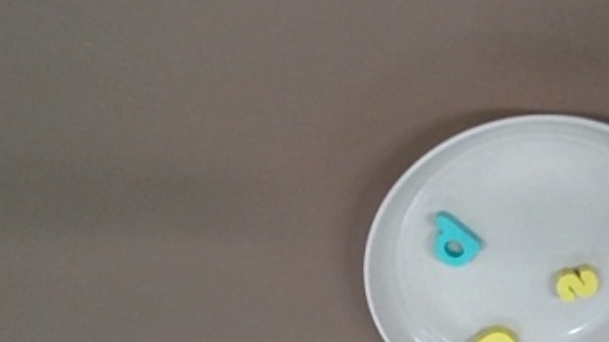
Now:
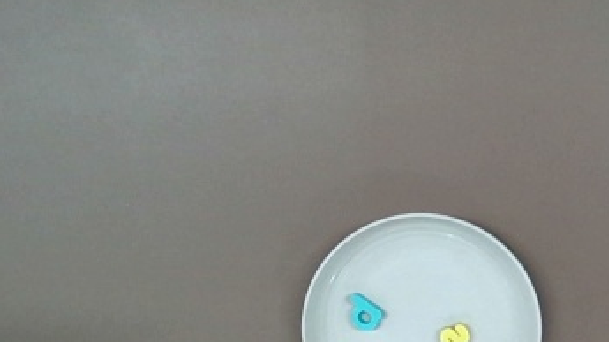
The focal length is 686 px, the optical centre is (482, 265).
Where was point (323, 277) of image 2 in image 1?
[400, 197]
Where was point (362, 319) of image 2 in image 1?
[450, 250]
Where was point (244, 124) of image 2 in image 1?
out of view
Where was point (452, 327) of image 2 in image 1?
[576, 270]
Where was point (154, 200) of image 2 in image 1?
[132, 41]
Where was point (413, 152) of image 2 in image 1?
[561, 6]
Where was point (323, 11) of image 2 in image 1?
out of view
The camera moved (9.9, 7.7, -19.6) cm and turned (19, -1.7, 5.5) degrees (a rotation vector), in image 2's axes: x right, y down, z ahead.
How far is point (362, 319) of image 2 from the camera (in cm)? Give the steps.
In image 1: (450, 250)
Lens distortion: small
Corrected for the turn = (450, 250) rotated by (-19, 1.7, -5.5) degrees = (479, 486)
Parallax in y = 486 − 319 = 167 px
Pixels from centre = 486 − 265 = 221 px
Depth = (focal length × move down − pixels from centre × move ahead) / parallax = (686 × 7.7 − 221 × (-19.6)) / 167 = (5282.2 − (-4331.6)) / 167 = 9613.8 / 167 = 57.6 cm
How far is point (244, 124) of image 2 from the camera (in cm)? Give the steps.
In image 1: out of view, so can't triangulate
Depth by eye ≈ 55.7 cm
